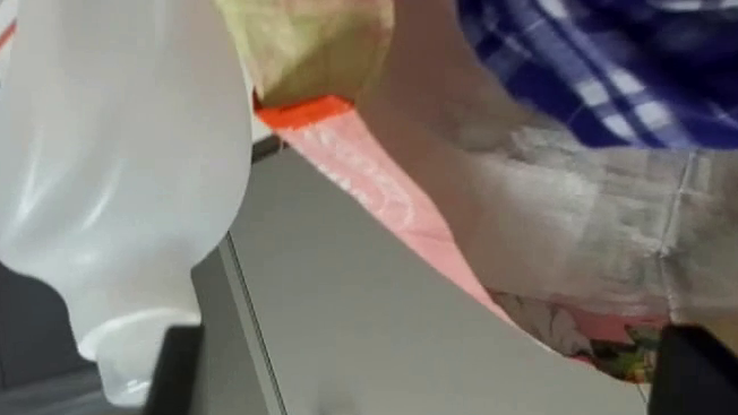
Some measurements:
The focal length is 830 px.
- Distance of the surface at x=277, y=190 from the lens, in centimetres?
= 221.9
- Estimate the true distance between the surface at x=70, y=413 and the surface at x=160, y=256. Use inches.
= 80.3
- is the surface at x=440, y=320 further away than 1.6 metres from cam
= Yes
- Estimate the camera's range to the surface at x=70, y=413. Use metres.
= 2.201
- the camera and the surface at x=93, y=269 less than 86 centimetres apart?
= Yes
